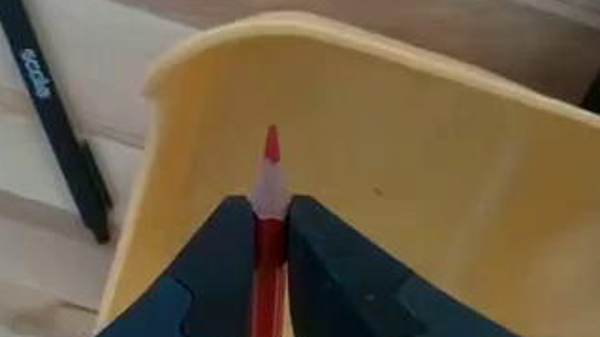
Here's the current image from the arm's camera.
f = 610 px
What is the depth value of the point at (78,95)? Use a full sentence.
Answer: In camera coordinates, the point at (78,95) has a depth of 21.8 cm.
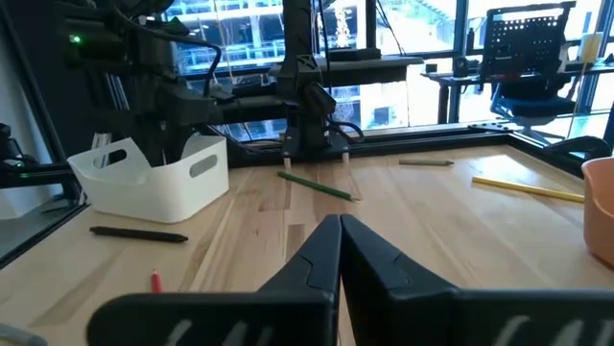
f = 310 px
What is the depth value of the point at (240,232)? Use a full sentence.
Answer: In camera coordinates, the point at (240,232) has a depth of 37.2 cm.
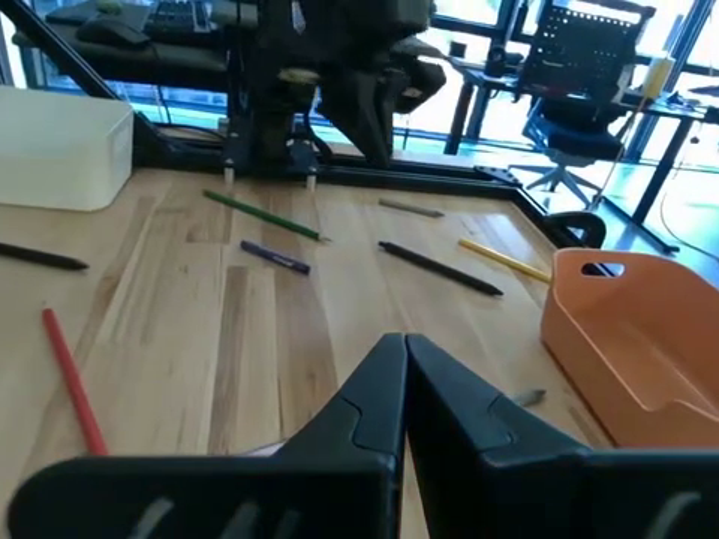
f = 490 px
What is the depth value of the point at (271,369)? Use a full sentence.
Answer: In camera coordinates, the point at (271,369) has a depth of 35.9 cm.
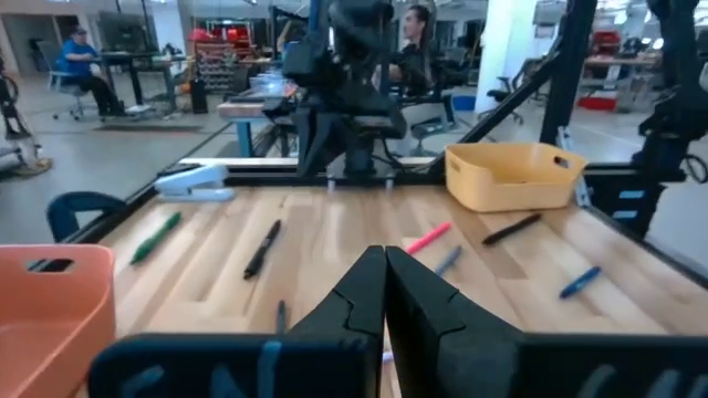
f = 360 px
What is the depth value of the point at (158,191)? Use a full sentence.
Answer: In camera coordinates, the point at (158,191) has a depth of 63.4 cm.
